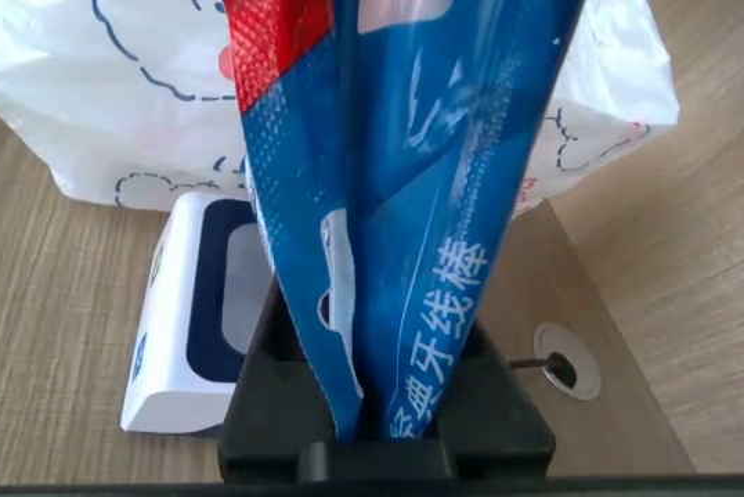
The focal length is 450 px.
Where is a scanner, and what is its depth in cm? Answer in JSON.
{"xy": [195, 332], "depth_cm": 15.4}
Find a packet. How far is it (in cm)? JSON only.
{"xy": [404, 194], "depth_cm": 6.2}
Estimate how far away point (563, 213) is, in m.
0.421
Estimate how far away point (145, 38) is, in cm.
16.7
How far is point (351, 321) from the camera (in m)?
0.070
